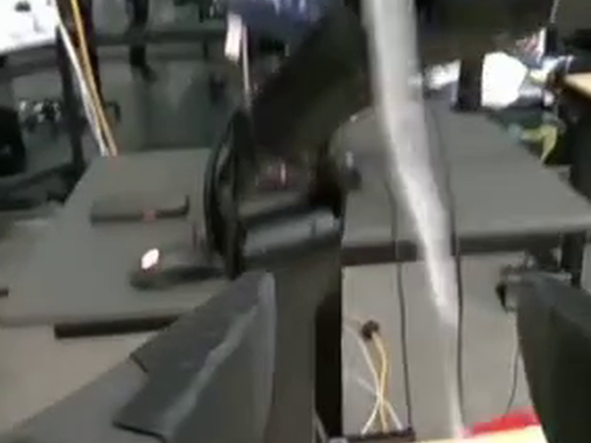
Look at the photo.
Query: Okay, the spot at (36,196) versus the spot at (182,173): which one's closer to the camera?
Result: the spot at (182,173)
Query: Okay, the spot at (475,117) versus the spot at (26,86): which one's closer to the camera?
Result: the spot at (475,117)
Query: Okay, the spot at (494,325) versus the spot at (30,117): which one's closer to the camera?
Result: the spot at (494,325)
Query: What's the depth to the spot at (86,304) (m)?
Result: approx. 0.87 metres
Query: Distance between the spot at (30,117) and the spot at (36,196) please
Answer in m.
Result: approx. 0.39 metres
Query: Tell me the distance between the spot at (26,86) and the spot at (475,117). Answer in m.
Result: approx. 2.60 metres
